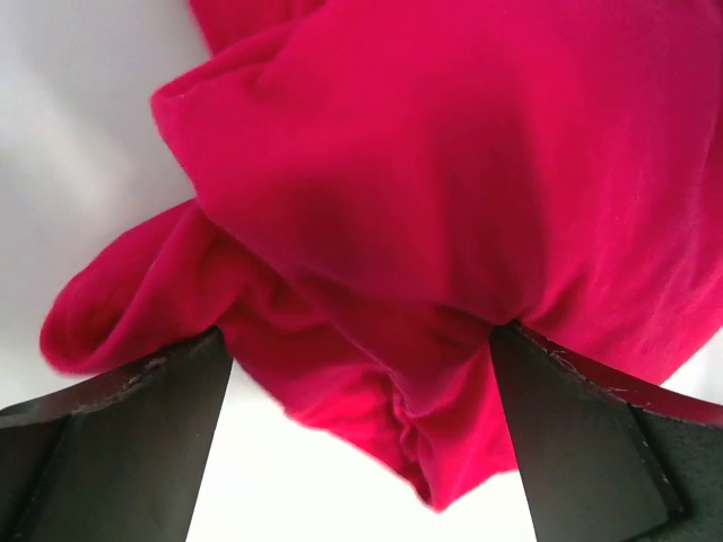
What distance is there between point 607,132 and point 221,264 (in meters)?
0.114

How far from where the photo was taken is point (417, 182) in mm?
113

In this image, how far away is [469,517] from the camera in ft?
0.794

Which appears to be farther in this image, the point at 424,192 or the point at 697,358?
the point at 697,358

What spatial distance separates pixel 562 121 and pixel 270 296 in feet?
0.311

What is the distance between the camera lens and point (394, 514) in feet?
0.703

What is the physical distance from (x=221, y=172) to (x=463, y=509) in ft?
0.723

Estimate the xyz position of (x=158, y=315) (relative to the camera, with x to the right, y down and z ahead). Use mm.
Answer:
(-53, 11, 115)

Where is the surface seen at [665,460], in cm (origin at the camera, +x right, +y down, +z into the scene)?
(4.4, 2.7, 6.2)

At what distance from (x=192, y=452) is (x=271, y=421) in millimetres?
58

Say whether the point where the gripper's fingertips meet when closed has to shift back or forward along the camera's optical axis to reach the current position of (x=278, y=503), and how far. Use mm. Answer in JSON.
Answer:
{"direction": "forward", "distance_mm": 32}

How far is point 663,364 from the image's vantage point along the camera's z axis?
0.171 m

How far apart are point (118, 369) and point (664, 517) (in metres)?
0.106

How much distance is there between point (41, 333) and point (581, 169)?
155 millimetres

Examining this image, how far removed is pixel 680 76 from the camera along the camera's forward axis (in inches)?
4.94

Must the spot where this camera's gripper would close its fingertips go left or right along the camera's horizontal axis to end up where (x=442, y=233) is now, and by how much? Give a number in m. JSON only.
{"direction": "right", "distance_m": 0.023}

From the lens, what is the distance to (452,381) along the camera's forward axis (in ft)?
0.463

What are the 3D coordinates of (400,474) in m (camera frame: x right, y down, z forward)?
(0.017, 0.087, 0.190)

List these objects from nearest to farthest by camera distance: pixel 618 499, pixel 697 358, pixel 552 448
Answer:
1. pixel 618 499
2. pixel 552 448
3. pixel 697 358

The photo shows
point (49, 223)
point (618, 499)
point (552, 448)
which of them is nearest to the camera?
point (618, 499)

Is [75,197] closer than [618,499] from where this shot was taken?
No

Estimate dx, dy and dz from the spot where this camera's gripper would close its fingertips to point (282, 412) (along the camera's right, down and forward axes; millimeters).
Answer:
(-29, 36, 21)

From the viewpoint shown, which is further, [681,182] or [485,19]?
[681,182]

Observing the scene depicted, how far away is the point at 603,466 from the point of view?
79 millimetres

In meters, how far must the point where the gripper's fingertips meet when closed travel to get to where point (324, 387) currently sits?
0.024

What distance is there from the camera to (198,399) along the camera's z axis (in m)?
0.117

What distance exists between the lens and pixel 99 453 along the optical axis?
0.245ft
